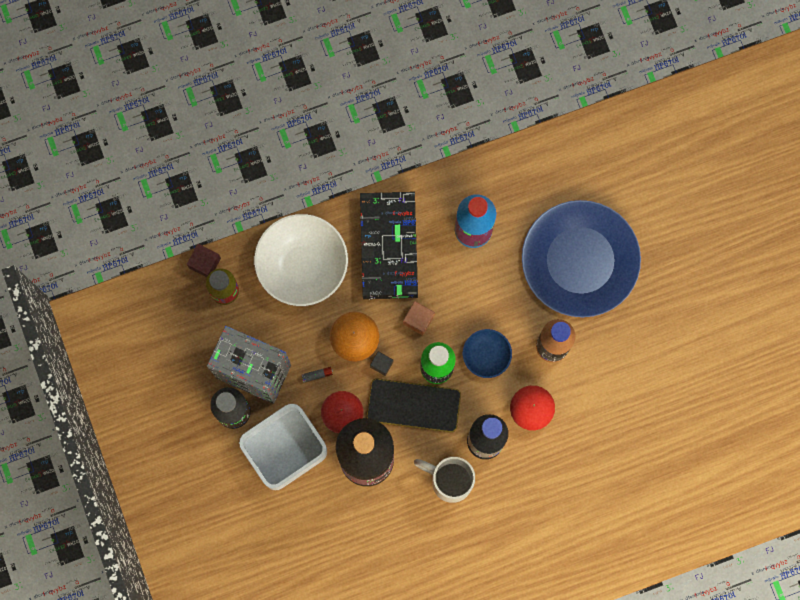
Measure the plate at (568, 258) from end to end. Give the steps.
Actual size ≈ 19.4 cm
Opposite edges: (522, 258), (640, 258)
Apparent size = 640 - 522 = 118 px
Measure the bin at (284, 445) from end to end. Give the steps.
Actual size ≈ 11.8 cm
Opposite edges: (253, 467), (313, 426)
Apparent size = √((313 - 253)² + (467 - 426)²) = 73 px
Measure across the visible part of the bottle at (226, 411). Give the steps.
Actual size ≈ 5.4 cm
Opposite edges: (218, 420), (242, 396)
Apparent size = √((242 - 218)² + (420 - 396)²) = 34 px
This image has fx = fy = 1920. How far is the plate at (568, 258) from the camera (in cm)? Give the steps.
Depth = focal length · actual size / apparent size = 1920 · 19.4 / 118 = 315.7 cm
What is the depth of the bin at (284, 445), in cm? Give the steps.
Depth = focal length · actual size / apparent size = 1920 · 11.8 / 73 = 310.4 cm
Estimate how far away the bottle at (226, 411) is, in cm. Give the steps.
Depth = focal length · actual size / apparent size = 1920 · 5.4 / 34 = 304.9 cm
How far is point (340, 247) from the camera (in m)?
3.15
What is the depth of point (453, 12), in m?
4.20
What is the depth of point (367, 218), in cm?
315.4
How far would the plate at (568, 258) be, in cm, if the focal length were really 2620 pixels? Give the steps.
Depth = focal length · actual size / apparent size = 2620 · 19.4 / 118 = 430.7 cm
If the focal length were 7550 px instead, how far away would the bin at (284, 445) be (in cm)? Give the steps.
Depth = focal length · actual size / apparent size = 7550 · 11.8 / 73 = 1220.4 cm
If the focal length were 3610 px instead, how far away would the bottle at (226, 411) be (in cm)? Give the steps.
Depth = focal length · actual size / apparent size = 3610 · 5.4 / 34 = 573.4 cm
